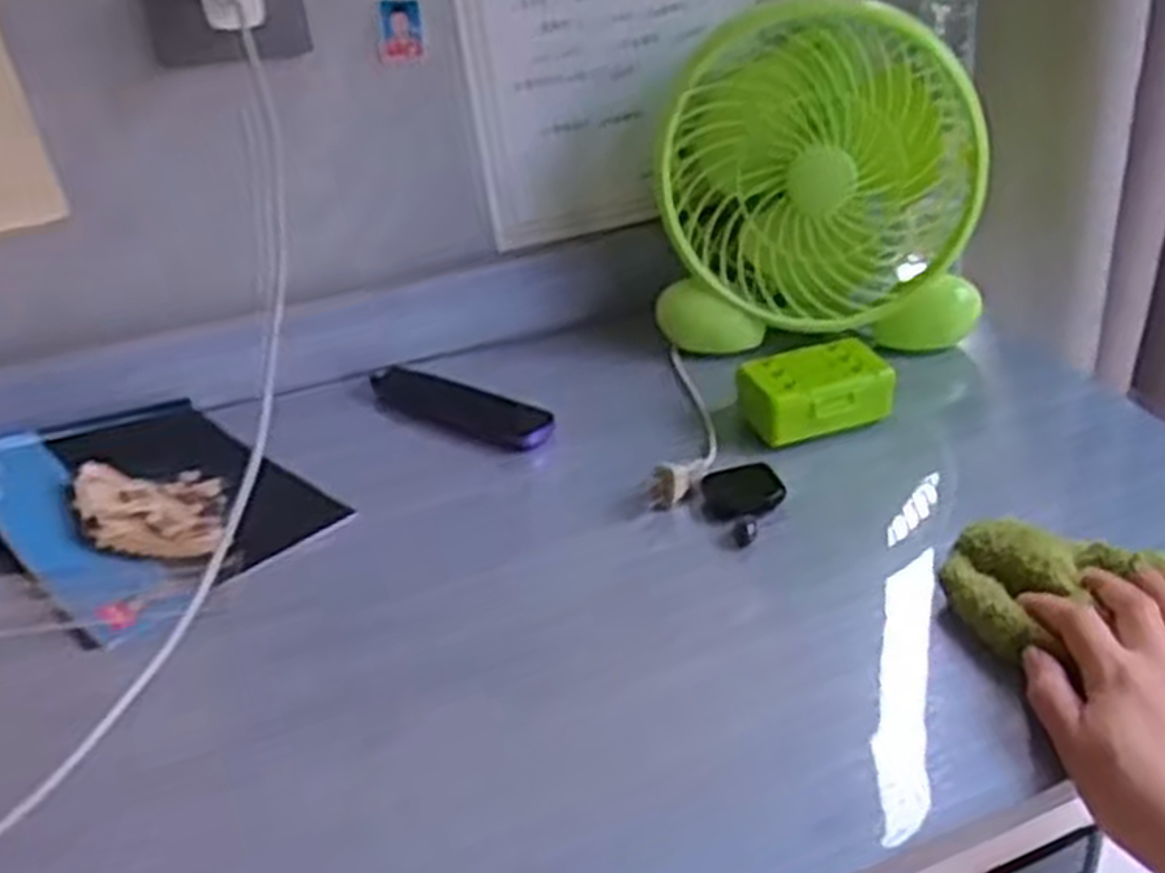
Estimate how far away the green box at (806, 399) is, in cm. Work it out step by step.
Edges: (739, 413), (896, 372)
Physical size ≈ 9.9 cm
Size in the image = √((896 − 739)² + (413 − 372)²) = 162 px
Focal length ≈ 1170 px
Depth = focal length × physical size / size in the image = 1170 × 9.9 / 162 = 71.5 cm
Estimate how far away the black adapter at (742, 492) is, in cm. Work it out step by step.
Edges: (700, 500), (785, 486)
Physical size ≈ 4.9 cm
Size in the image = √((785 − 700)² + (500 − 486)²) = 86 px
Depth = focal length × physical size / size in the image = 1170 × 4.9 / 86 = 66.7 cm
